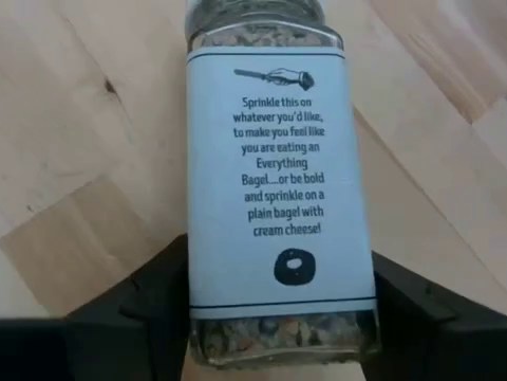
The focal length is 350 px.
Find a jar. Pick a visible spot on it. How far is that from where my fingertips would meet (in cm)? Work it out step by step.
Where the fingertips would meet: pixel (269, 251), depth ≈ 10.9 cm
Jar: pixel (246, 33), depth ≈ 8.6 cm
Forward = object depth − fingertip depth = 8.6 − 10.9 = -2.3 cm
Right of the fingertips ≈ -0.8 cm
Down from the fingertips ≈ -5.8 cm
Distance = √(forward² + right² + down²) = √((-2.3)² + (-0.8)² + (-5.8)²) = 6.3 cm
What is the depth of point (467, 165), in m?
0.150
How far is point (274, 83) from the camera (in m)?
0.083
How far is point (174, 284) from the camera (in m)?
0.074
